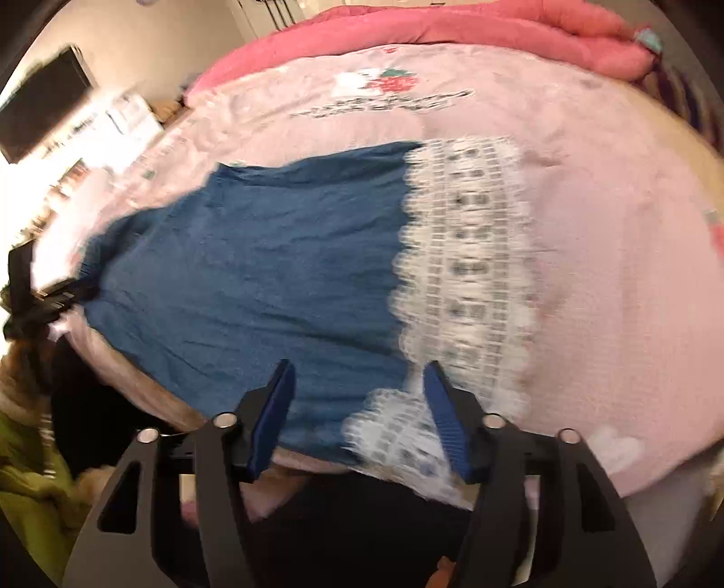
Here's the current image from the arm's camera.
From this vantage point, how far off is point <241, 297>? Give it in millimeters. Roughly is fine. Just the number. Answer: 168
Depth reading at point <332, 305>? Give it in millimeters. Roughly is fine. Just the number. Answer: 147
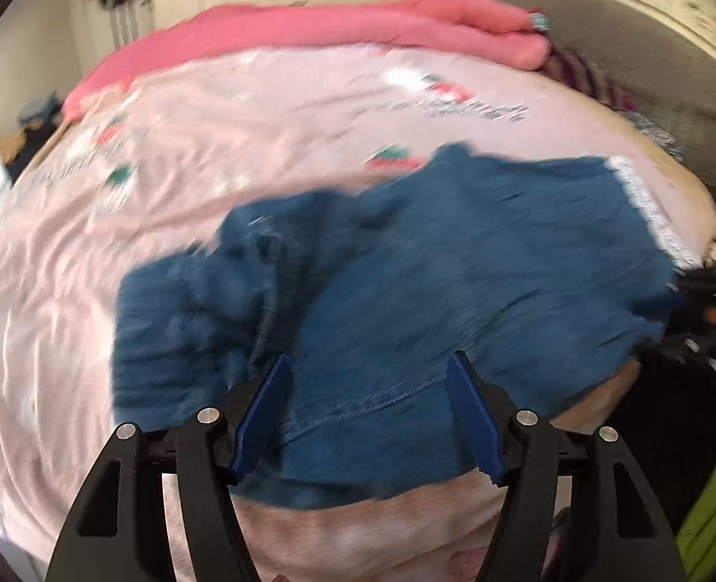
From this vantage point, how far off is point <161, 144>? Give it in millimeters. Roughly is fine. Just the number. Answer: 269
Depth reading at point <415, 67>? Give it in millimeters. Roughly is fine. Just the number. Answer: 446
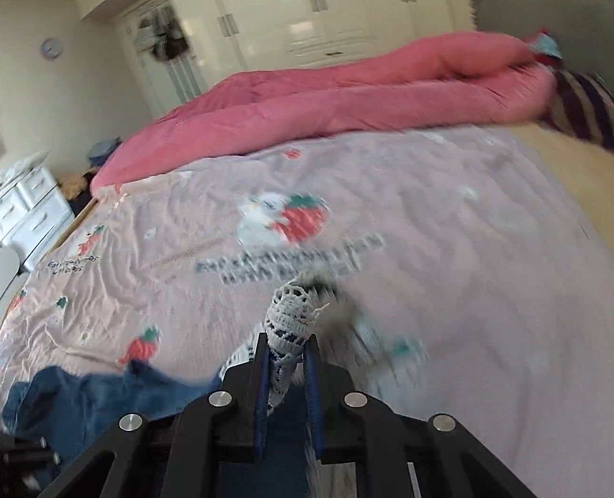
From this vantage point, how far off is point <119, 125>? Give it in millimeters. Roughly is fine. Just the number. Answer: 2336
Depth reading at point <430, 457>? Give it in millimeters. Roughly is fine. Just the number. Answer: 53
